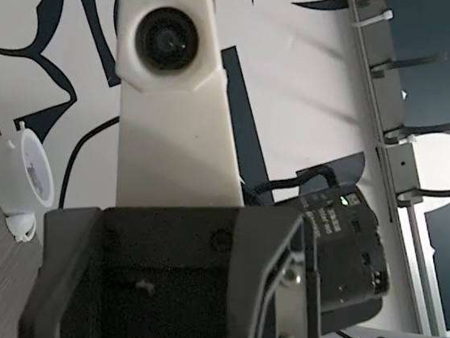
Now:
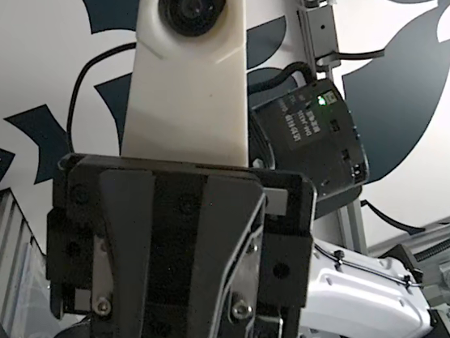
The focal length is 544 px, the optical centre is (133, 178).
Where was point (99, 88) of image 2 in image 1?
hidden
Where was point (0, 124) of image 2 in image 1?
hidden
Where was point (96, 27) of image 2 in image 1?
hidden
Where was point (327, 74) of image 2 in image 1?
[409, 210]
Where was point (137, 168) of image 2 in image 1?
moved
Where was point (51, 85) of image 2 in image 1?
hidden
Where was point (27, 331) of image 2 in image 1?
out of view
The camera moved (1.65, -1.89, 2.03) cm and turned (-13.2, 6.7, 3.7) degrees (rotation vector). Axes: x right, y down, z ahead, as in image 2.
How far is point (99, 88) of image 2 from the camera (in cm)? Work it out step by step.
In image 1: hidden, so can't triangulate
Depth by eye: about 68.2 cm
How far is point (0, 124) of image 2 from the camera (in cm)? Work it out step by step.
In image 1: hidden, so can't triangulate
Depth by eye: about 69.6 cm
